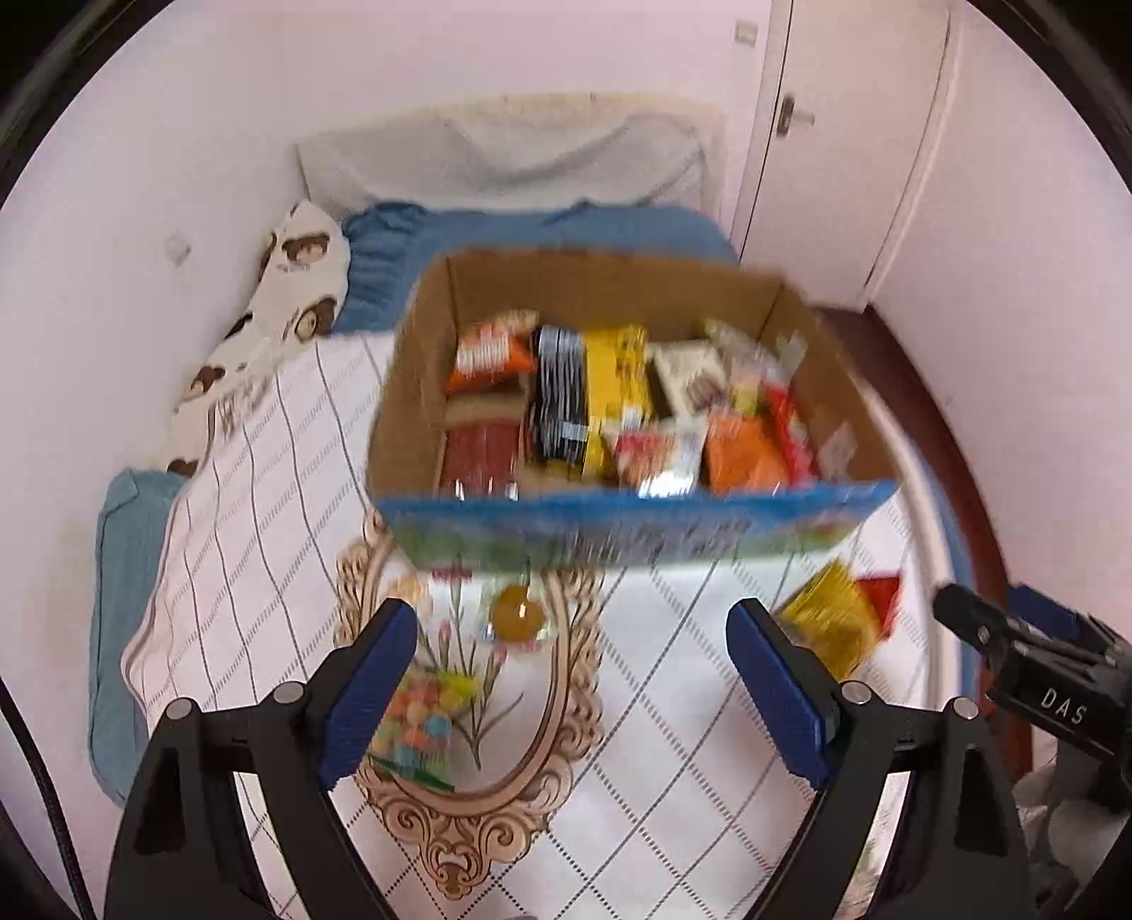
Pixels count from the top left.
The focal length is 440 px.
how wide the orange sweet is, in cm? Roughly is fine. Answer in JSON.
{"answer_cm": 4}
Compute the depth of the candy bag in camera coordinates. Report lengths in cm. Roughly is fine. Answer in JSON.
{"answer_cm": 25}
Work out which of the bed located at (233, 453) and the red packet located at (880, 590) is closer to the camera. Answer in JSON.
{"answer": "red packet"}
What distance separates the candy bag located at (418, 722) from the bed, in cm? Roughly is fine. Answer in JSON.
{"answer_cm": 34}
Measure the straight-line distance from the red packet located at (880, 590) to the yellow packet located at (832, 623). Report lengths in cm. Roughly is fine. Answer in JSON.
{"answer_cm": 6}
